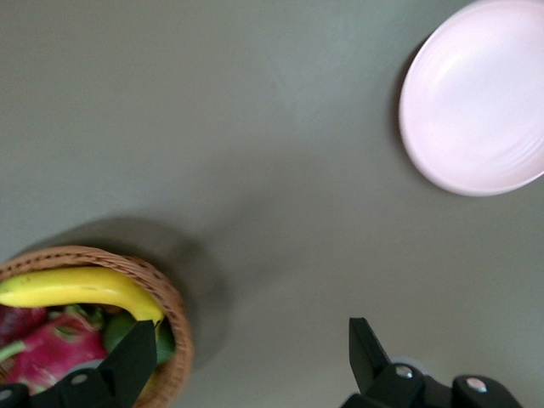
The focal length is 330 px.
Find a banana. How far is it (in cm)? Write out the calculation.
Position in the image: (82, 284)
Edge pixels: (5, 279), (154, 300)
Size in pixels = sqrt((154 - 5)^2 + (300 - 279)^2) = 150 px
Actual size ≈ 16.4 cm
Distance = focal length * actual size / size in pixels = 330 * 16.4 / 150 = 36.1 cm
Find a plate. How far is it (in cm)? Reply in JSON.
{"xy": [471, 108], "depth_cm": 36.1}
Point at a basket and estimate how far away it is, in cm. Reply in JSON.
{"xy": [165, 386], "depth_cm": 40.2}
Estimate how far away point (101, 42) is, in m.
0.365
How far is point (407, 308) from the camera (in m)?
0.434
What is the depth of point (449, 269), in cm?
41.9
